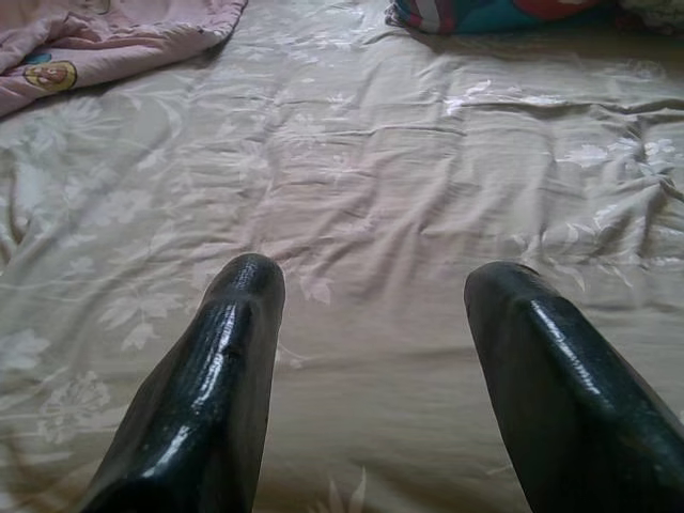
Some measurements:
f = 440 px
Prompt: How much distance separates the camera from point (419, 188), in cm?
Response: 56.5 cm

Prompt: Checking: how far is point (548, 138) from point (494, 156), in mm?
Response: 113 mm

